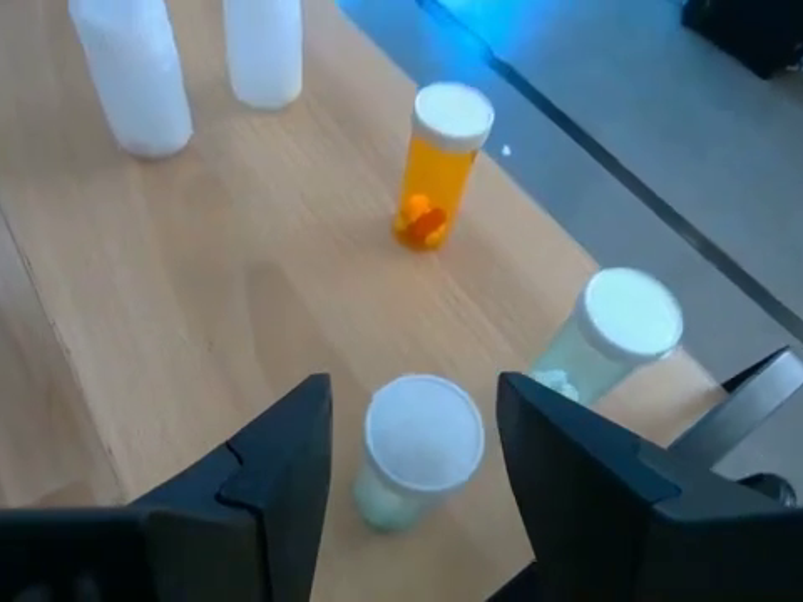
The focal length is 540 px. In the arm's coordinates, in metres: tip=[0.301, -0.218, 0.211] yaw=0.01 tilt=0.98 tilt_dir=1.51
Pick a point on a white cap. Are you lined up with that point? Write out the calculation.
White cap: pixel (422, 417)
Going straight down, the gripper lands at: (415, 414)
Offset right in the image ≈ 0.001 m
Offset up in the image ≈ -0.001 m
Image right, in the arm's axes = (cos(yaw), sin(yaw)) = (cos(0.01), sin(0.01)) = (1.000, 0.010)
Image up, in the arm's axes = (-sin(yaw), cos(yaw)) = (-0.010, 1.000)
Move = offset right * image right + offset up * image up = 0.001 * (1.000, 0.010) + (-0.001) * (-0.010, 1.000) = (0.001, -0.001) m
Goal = tip + move = (0.301, -0.218) + (0.001, -0.001) = (0.302, -0.219) m
Length of the move = sqrt(0.001^2 + (-0.001)^2) = 0.001 m
Lined up (within 0.02 m)? 0.001 < 0.02, so yes
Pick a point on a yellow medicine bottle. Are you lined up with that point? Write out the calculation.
Yellow medicine bottle: pixel (452, 107)
Going straight down, the gripper lands at: (415, 414)
Offset right in the image ≈ 0.015 m
Offset up in the image ≈ 0.104 m
Image right, in the arm's axes = (cos(yaw), sin(yaw)) = (cos(0.01), sin(0.01)) = (1.000, 0.010)
Image up, in the arm's axes = (-sin(yaw), cos(yaw)) = (-0.010, 1.000)
Move = offset right * image right + offset up * image up = 0.015 * (1.000, 0.010) + 0.104 * (-0.010, 1.000) = (0.014, 0.104) m
Goal = tip + move = (0.301, -0.218) + (0.014, 0.104) = (0.315, -0.114) m
Length of the move = sqrt(0.014^2 + 0.104^2) = 0.105 m
Lined up (within 0.02 m)? 0.105 >= 0.02, so no
